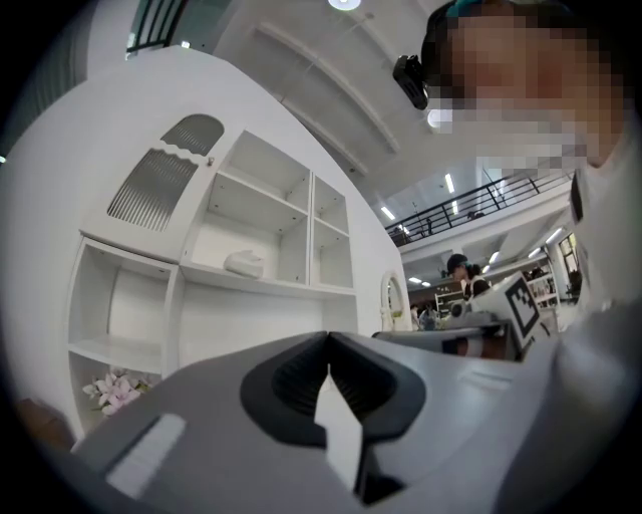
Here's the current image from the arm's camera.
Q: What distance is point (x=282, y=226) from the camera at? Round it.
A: about 28 in
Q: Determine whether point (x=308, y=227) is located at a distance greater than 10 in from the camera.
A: yes
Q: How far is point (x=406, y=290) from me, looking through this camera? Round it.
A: about 80 in
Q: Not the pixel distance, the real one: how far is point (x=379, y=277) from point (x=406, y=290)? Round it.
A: about 34 in
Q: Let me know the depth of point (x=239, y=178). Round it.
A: about 28 in
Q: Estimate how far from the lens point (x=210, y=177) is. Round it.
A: about 15 in
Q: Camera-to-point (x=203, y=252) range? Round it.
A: about 20 in
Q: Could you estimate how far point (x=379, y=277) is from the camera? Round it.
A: about 60 in
